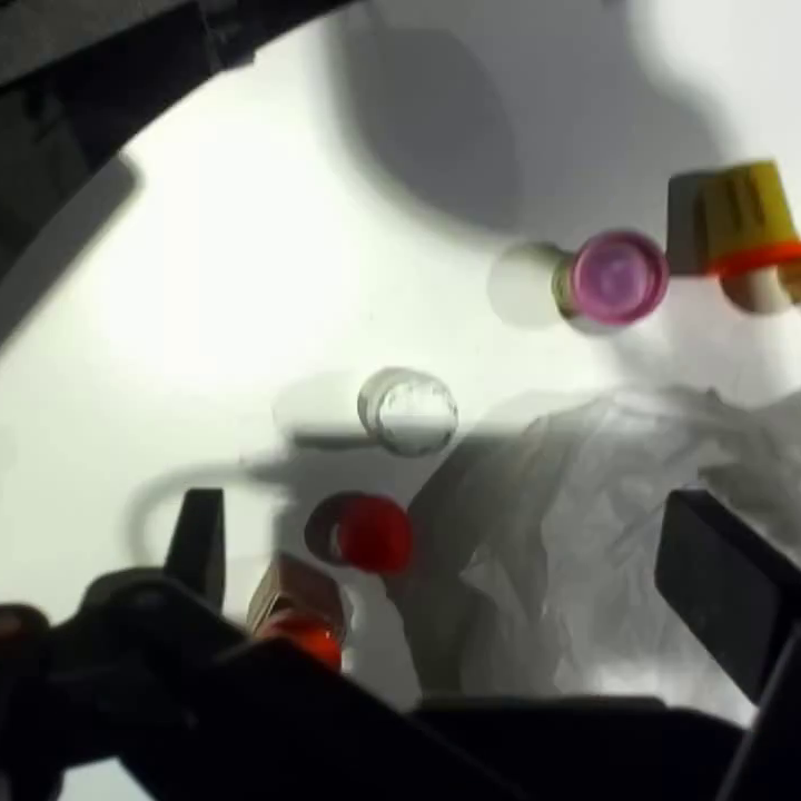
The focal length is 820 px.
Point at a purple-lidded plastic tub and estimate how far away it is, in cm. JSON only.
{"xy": [612, 282], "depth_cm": 42.8}
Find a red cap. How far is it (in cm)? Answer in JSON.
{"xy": [374, 526], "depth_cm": 45.8}
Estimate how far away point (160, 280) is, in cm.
48.5
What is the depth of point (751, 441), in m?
0.43
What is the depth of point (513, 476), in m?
0.49
